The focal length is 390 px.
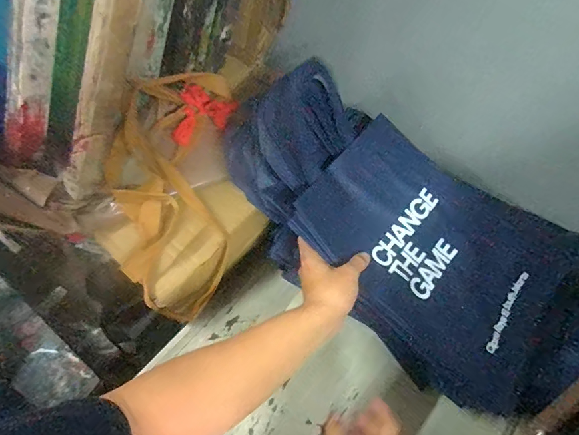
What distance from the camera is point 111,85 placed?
45.5 cm

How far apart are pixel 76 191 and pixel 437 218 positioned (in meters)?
0.53

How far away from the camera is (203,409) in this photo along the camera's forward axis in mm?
352

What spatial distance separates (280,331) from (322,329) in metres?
0.05

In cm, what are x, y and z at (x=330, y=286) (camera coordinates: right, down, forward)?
(4.6, 8.0, 45.8)

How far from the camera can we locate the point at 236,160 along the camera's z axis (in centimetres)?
55.3

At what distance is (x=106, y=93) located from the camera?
45.7cm

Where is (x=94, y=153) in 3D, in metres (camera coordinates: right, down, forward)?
(-0.264, -0.086, 0.507)

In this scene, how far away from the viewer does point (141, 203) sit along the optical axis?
21.18 inches

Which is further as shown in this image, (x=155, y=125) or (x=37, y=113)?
(x=155, y=125)

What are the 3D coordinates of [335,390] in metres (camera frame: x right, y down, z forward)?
(0.069, 0.263, 0.603)

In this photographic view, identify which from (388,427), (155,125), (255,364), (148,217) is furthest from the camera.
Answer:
(155,125)

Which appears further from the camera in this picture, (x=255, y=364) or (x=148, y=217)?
(x=148, y=217)

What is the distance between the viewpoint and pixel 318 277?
469 mm

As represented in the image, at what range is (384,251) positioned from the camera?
548 millimetres

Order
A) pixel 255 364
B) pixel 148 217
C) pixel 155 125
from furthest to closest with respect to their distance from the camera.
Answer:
pixel 155 125, pixel 148 217, pixel 255 364

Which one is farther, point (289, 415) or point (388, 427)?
point (289, 415)

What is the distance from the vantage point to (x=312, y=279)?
469 millimetres

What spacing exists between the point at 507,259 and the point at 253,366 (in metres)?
0.41

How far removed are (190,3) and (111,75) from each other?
18.1 cm

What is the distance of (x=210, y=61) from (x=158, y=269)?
0.34 meters

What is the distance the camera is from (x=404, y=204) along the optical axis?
1.919 feet

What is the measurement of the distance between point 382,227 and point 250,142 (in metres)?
0.22
